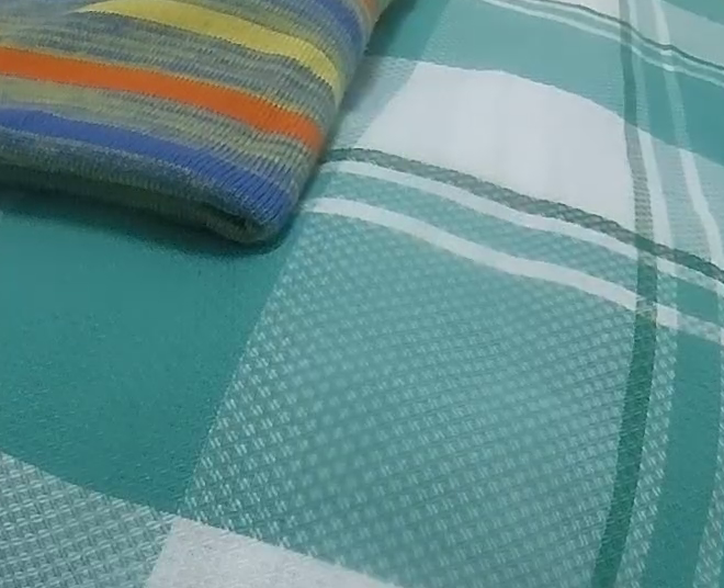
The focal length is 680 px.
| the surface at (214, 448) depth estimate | 10 cm |
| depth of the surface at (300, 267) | 13 cm |
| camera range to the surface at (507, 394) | 11 cm |
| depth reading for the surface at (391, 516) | 9 cm |
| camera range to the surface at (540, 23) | 25 cm |
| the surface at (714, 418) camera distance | 12 cm |
